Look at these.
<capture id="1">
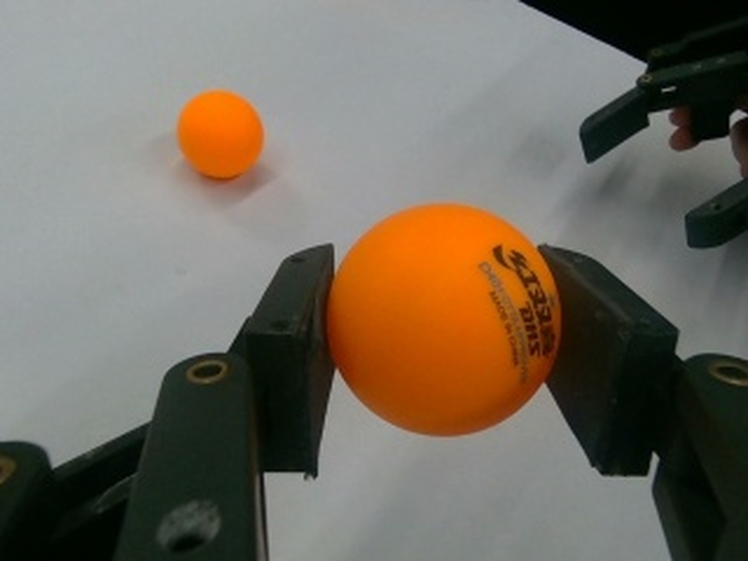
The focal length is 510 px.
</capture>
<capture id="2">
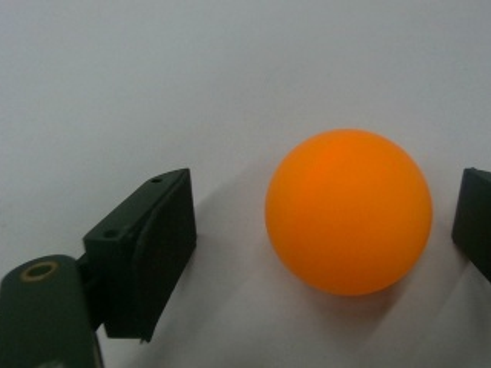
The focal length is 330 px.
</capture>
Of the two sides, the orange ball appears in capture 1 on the left.
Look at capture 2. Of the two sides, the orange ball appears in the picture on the right.
